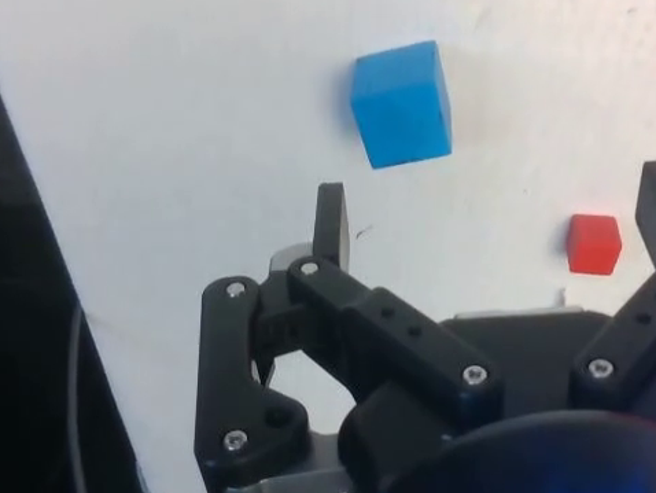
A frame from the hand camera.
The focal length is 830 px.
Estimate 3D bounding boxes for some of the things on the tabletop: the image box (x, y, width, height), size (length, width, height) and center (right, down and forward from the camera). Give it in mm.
1. blue cube: [350, 41, 102, 128], [52, 51, 53], [47, -86, 496] mm
2. small red cube: [567, 214, 55, 62], [30, 27, 32], [178, -3, 557] mm

